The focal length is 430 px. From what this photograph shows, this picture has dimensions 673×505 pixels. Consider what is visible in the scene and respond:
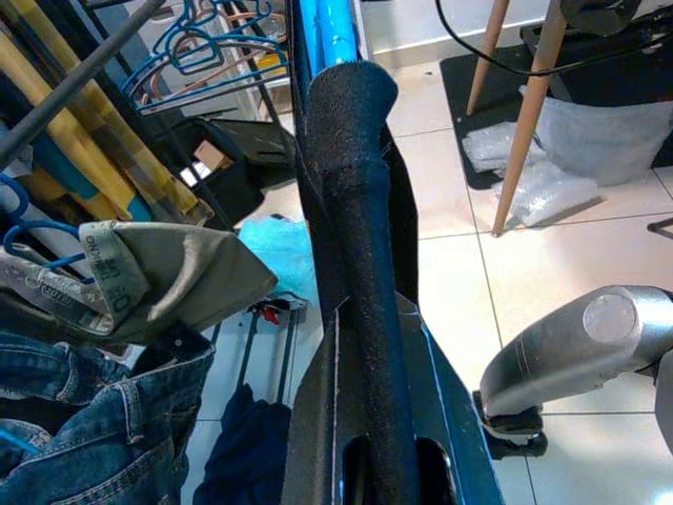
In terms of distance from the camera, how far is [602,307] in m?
0.454

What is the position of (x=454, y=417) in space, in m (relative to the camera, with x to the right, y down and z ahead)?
(0.018, 0.026, 0.067)

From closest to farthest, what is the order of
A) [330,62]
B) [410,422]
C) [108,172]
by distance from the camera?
[410,422], [330,62], [108,172]

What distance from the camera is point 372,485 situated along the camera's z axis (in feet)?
0.201

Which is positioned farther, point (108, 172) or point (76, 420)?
point (108, 172)

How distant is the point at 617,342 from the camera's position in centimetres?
43.1

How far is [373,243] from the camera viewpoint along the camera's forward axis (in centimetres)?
7.0

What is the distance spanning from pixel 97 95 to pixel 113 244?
1.126ft

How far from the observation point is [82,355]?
0.410m

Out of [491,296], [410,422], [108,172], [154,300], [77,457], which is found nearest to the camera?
[410,422]

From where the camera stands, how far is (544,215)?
138.9 cm

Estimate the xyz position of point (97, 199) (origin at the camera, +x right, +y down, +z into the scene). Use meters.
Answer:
(-0.368, -0.079, 0.648)

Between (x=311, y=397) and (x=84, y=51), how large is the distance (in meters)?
0.695

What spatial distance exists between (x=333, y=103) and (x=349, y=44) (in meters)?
0.035

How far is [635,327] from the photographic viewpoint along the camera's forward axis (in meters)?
0.422

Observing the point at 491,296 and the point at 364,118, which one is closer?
the point at 364,118

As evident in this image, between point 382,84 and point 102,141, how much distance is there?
0.665 m

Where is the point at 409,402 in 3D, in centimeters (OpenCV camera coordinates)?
(1.1, 2.3, 6.4)

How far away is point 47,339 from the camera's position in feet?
1.434

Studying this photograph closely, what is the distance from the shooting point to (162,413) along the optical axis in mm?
379

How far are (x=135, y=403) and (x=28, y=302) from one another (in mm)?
176

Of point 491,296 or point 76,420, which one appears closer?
point 76,420

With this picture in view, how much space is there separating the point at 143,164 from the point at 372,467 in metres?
0.701
